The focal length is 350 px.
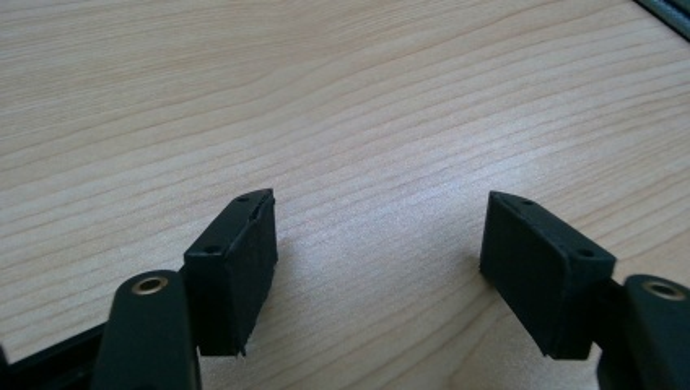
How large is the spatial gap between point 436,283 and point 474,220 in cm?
2.5

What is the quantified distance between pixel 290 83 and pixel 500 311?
0.367 ft

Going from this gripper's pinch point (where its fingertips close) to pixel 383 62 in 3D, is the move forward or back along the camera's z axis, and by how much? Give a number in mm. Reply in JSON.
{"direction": "forward", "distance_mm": 38}

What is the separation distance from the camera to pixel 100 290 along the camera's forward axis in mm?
101

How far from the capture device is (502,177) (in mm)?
121

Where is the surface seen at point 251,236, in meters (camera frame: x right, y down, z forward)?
(-0.019, 0.009, 0.075)

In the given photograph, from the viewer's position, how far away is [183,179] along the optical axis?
0.12 m

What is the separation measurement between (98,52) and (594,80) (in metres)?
0.21

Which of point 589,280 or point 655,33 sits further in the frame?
point 655,33

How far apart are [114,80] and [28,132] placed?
3.6cm

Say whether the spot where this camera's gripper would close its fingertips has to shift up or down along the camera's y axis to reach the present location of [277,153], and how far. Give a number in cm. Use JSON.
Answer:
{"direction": "up", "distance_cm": 2.1}

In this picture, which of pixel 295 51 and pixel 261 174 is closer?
pixel 261 174

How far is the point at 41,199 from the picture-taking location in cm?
11.7

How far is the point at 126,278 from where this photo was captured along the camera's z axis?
0.339 feet

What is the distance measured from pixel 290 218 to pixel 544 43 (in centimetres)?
13.9

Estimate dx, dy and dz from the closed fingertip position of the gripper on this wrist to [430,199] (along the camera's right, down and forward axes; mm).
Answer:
(18, -5, 5)

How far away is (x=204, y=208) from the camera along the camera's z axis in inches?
4.53

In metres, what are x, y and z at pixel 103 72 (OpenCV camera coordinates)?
(-0.102, -0.052, 0.148)

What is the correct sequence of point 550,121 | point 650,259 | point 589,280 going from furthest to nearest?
1. point 550,121
2. point 650,259
3. point 589,280

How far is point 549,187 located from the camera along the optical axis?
0.12 m

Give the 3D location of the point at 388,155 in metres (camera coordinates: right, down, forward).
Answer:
(0.016, -0.014, 0.126)

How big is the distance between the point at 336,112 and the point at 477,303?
3.26 inches

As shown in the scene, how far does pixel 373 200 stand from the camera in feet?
0.38

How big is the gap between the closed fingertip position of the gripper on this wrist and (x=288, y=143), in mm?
43

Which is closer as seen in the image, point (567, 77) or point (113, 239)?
point (113, 239)

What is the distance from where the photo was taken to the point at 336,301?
0.10 metres

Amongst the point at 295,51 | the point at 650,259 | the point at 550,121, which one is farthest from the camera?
the point at 295,51
